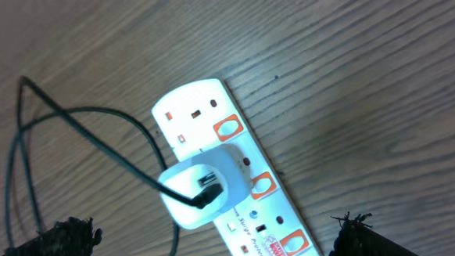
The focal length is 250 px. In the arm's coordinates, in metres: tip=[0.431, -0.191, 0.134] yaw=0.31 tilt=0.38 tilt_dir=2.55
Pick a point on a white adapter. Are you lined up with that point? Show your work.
White adapter: at (211, 168)
Where the gripper would land: (248, 169)
Error right in the picture ≈ -0.024 m
Error up in the picture ≈ 0.003 m
Picture right, in the arm's axes = (cos(yaw), sin(yaw)) = (cos(0.31), sin(0.31)) = (0.952, 0.305)
Picture up, in the arm's axes = (-sin(yaw), cos(yaw)) = (-0.305, 0.952)
Move = error right × picture right + error up × picture up = -0.024 × (0.952, 0.305) + 0.003 × (-0.305, 0.952) = (-0.024, -0.004) m
Goal = tip + move = (0.431, -0.191) + (-0.024, -0.004) = (0.407, -0.195) m
Distance to move = √((-0.024)² + (-0.004)²) = 0.024 m
Lined up (within 0.02 m)? 0.024 ≥ 0.02, so no
